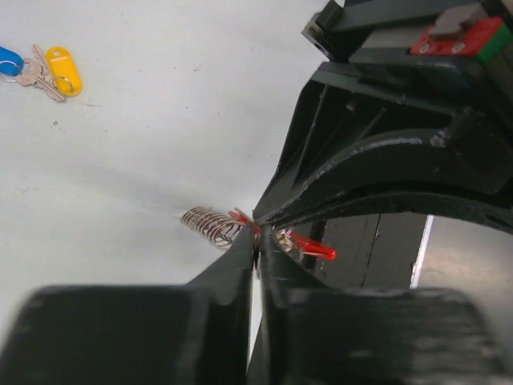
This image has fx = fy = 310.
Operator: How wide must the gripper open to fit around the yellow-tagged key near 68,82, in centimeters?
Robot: I'd say 2.1 centimeters.
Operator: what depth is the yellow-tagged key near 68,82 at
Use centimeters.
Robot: I'd say 29.3 centimeters.
